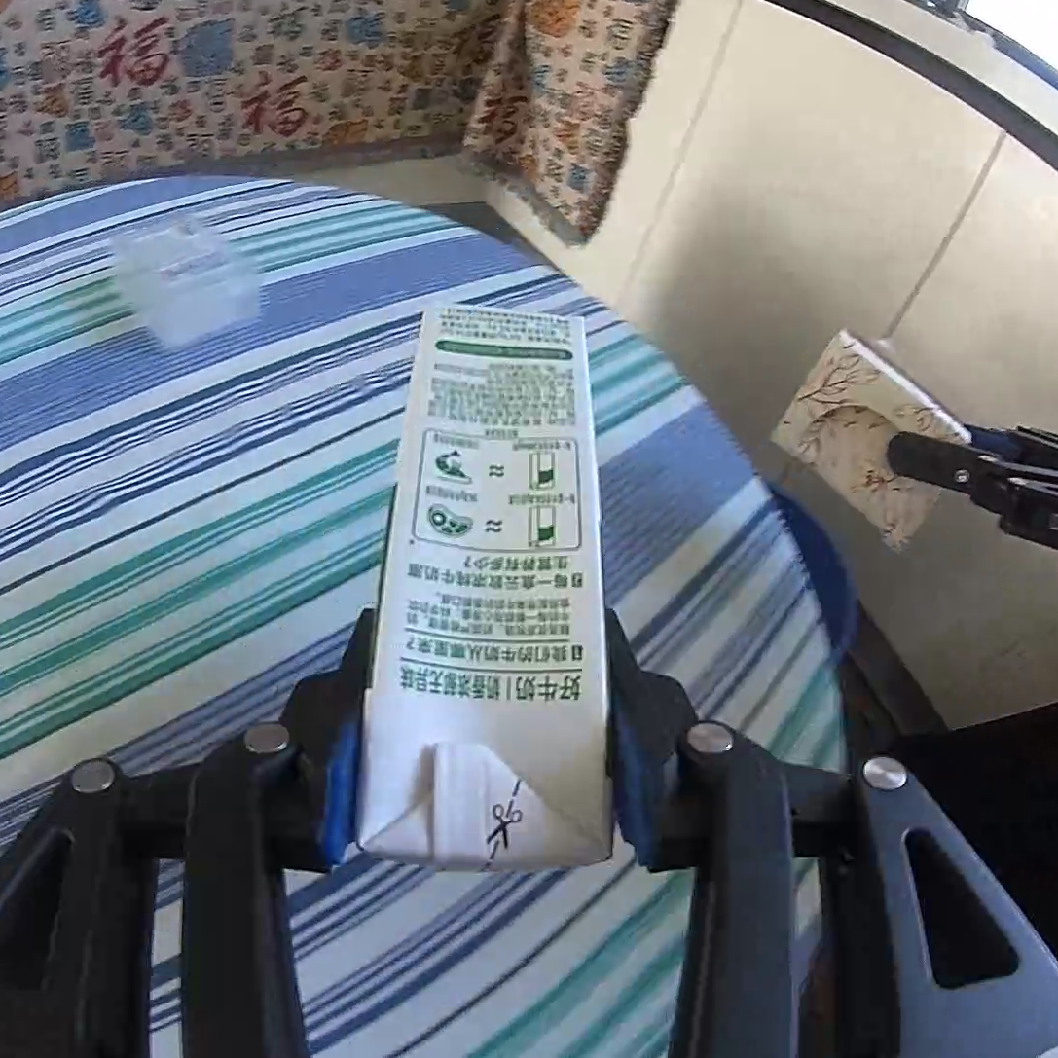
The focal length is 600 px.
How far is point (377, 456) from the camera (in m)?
0.257
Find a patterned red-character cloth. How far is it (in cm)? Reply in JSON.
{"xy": [264, 37], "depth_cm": 72.6}
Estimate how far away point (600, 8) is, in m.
0.759
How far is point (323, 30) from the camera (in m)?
0.767
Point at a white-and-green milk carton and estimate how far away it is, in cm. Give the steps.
Location: (497, 533)
Endpoints: (380, 585), (602, 589)
Apparent size = sqrt((602 - 380)^2 + (589 - 585)^2) = 222 px
Real size ≈ 3.8 cm
Distance from the camera = focal length * real size / apparent size = 600 * 3.8 / 222 = 10.3 cm
